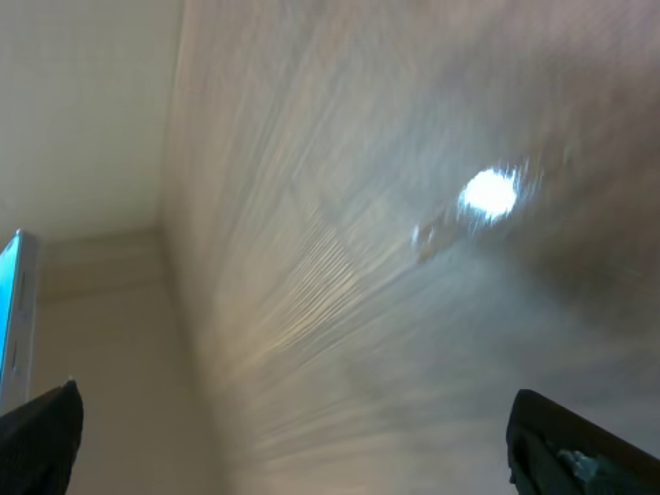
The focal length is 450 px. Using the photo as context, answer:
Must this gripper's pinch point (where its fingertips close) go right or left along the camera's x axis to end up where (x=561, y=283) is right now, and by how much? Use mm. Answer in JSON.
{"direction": "right", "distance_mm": 89}

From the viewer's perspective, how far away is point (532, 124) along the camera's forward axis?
0.16 meters

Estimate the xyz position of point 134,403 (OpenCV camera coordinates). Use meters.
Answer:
(-0.356, 0.284, 0.782)

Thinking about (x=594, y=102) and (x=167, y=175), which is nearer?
(x=594, y=102)

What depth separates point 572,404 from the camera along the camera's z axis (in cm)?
16.8

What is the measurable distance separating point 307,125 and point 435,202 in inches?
4.87

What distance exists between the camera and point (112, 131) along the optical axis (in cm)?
61.5

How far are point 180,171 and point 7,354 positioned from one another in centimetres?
54.4

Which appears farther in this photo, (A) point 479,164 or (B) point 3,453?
(A) point 479,164

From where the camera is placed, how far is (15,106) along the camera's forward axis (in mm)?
511

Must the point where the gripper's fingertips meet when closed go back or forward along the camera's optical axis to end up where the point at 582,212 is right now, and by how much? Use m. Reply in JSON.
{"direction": "forward", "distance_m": 0.057}

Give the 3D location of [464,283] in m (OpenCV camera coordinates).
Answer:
(0.059, 0.016, 0.203)

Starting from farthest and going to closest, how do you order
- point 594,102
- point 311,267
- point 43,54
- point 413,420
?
1. point 43,54
2. point 311,267
3. point 413,420
4. point 594,102

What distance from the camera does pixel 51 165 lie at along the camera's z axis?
62.8cm

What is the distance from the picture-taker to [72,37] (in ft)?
1.51

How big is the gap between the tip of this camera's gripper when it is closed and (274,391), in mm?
375

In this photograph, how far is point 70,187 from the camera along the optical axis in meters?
0.69

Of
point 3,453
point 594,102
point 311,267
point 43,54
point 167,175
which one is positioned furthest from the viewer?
point 167,175

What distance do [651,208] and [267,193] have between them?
281 mm

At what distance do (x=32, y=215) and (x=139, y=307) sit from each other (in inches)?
10.16

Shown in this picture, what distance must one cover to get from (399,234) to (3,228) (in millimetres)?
769

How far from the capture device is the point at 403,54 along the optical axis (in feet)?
0.68

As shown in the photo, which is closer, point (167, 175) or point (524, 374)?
point (524, 374)

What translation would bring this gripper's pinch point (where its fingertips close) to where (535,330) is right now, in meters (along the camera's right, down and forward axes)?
(0.085, -0.003, 0.081)

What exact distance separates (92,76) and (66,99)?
51 millimetres

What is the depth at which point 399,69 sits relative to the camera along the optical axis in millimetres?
212

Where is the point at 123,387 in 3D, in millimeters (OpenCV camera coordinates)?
(-379, 256, 787)
